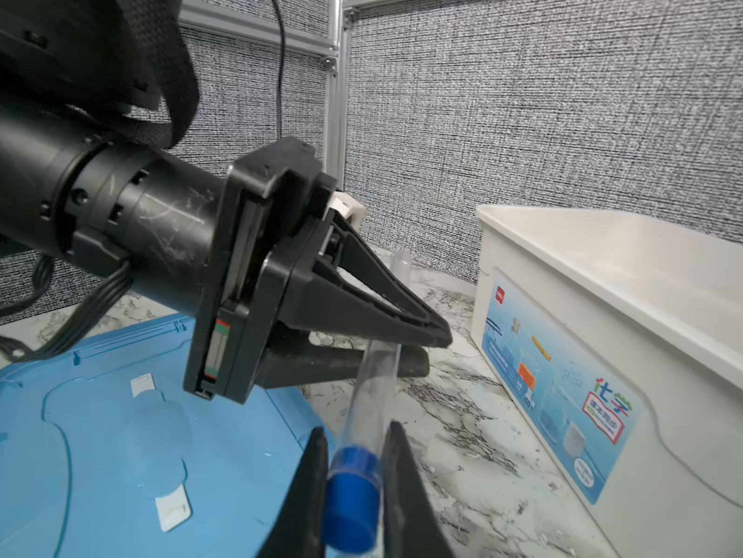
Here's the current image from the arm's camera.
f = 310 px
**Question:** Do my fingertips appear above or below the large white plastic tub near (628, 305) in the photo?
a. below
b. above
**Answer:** a. below

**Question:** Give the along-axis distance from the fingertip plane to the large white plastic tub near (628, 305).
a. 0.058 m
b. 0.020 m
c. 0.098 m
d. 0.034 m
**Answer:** c. 0.098 m

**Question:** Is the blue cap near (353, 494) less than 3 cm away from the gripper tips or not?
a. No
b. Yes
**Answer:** b. Yes

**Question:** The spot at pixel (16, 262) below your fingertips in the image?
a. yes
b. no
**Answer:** b. no

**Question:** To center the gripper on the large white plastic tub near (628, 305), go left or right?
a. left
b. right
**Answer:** b. right

